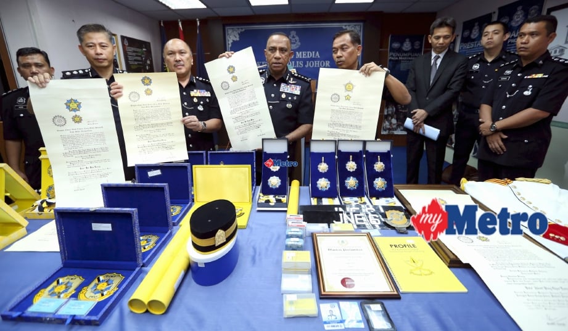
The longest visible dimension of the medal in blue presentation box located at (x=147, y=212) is 0.27 meters.
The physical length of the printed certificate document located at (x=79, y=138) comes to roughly 0.54 meters.
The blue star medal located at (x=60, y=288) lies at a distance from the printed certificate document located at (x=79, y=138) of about 0.65 meters.
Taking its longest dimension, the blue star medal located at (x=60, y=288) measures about 0.16 meters.
